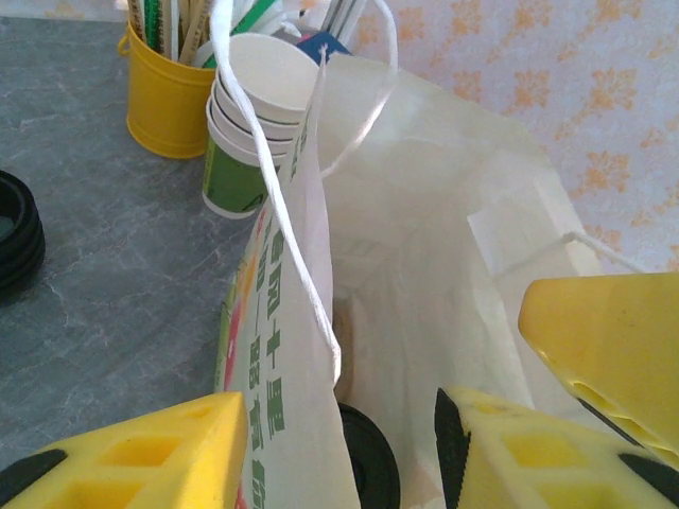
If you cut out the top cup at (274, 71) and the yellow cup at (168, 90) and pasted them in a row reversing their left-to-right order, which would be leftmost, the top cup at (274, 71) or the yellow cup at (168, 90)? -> the top cup
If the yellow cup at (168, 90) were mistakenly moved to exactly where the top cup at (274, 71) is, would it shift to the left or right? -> right
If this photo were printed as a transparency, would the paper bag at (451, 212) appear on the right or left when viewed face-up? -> right
